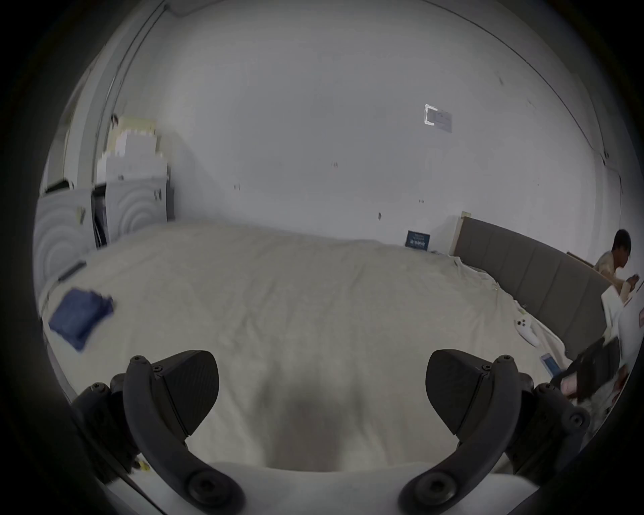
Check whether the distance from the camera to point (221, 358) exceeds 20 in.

nope

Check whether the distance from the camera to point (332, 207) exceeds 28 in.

yep

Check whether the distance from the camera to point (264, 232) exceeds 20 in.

yep

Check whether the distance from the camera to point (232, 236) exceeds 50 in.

nope

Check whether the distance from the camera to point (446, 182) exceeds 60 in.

nope

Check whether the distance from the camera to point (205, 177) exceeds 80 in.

nope

